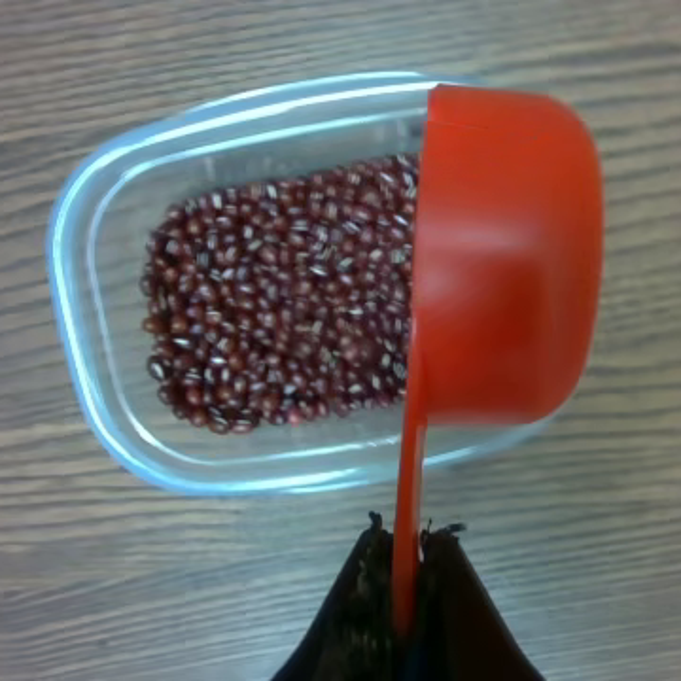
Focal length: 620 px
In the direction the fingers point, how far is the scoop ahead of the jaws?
about 2.2 cm
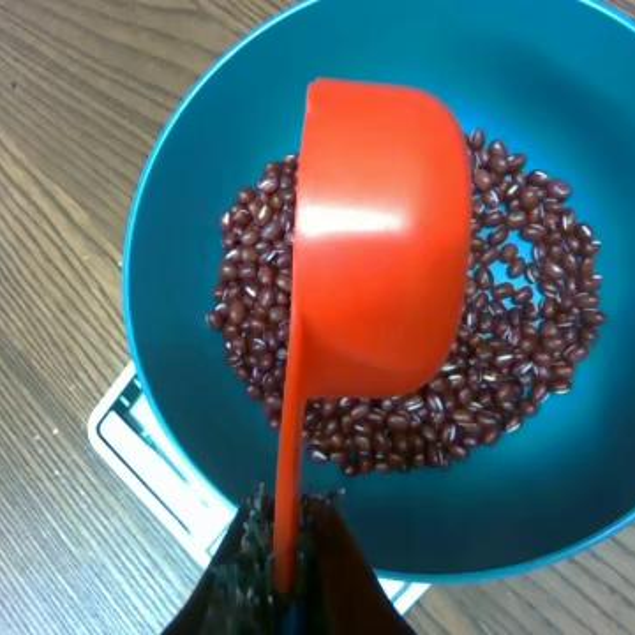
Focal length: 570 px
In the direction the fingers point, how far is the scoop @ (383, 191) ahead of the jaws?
about 2.2 cm
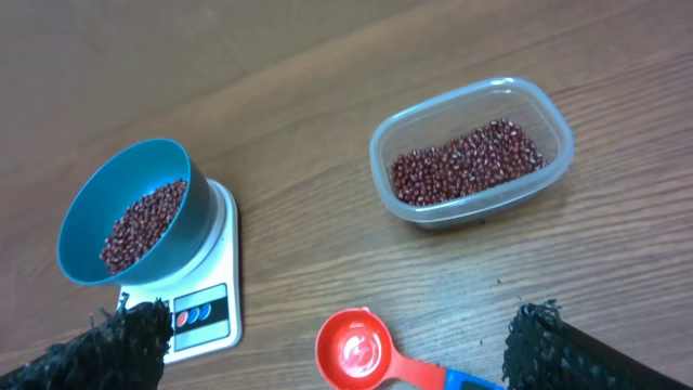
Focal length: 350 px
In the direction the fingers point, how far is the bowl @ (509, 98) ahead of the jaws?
about 26.3 cm
